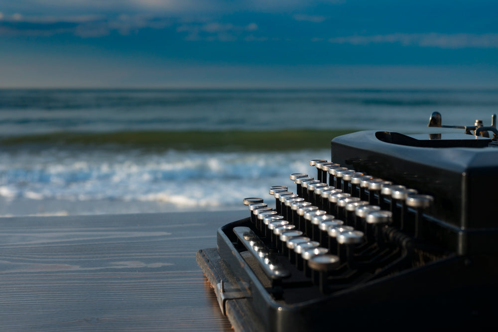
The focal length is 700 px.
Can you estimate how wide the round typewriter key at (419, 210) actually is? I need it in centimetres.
I'd say 1.3 centimetres.

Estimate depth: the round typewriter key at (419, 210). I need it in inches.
It's 18.2 inches away.

